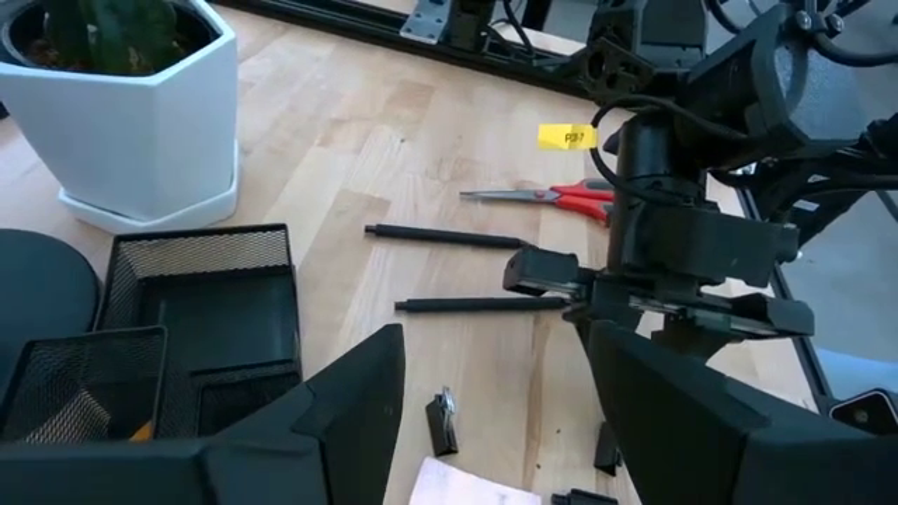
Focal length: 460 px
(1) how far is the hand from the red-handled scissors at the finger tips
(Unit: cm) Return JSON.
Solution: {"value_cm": 37.5}
